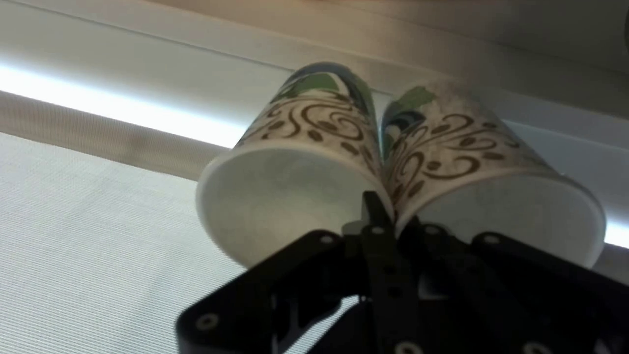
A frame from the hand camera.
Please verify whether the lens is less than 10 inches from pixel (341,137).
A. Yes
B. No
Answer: A
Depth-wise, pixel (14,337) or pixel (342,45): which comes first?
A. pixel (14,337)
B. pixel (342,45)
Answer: A
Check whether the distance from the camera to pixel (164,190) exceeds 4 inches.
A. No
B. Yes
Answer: B
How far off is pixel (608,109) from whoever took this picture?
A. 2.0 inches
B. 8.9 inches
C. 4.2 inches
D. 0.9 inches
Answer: B
